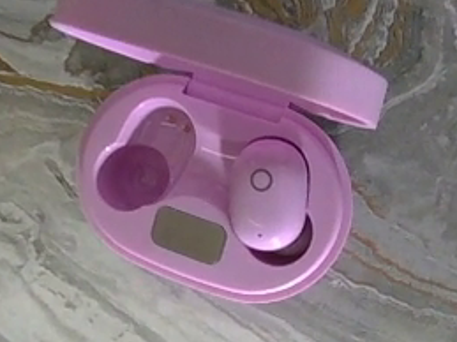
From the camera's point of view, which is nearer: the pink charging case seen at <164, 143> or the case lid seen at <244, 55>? The case lid
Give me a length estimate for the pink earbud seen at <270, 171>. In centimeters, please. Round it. 2 centimeters
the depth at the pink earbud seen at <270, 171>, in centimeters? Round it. 13 centimeters
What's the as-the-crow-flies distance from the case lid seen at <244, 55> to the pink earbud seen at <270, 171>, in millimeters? 31 millimeters
